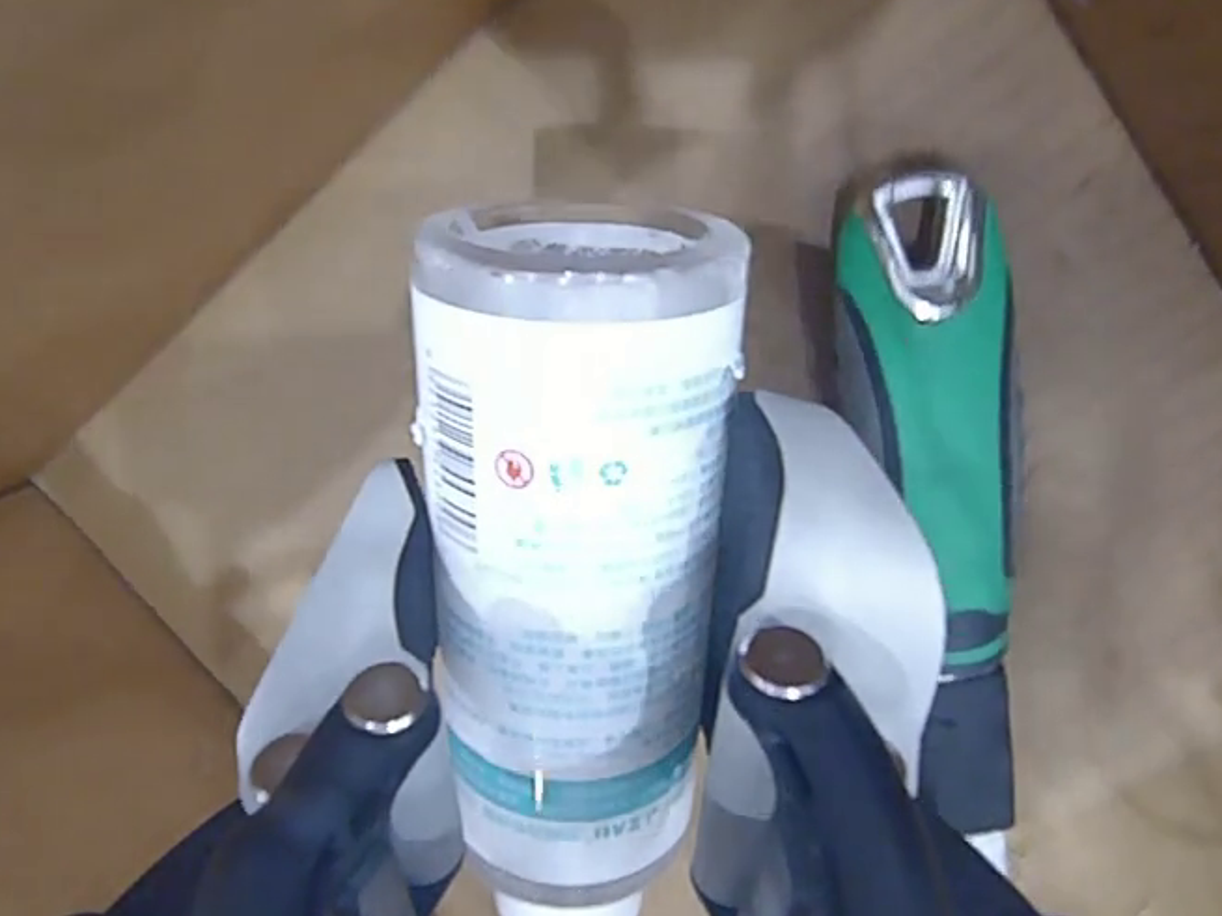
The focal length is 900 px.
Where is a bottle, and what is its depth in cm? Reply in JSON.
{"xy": [577, 342], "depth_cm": 11.3}
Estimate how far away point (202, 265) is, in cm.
18.1
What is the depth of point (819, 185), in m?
0.173
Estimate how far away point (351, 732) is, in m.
0.087
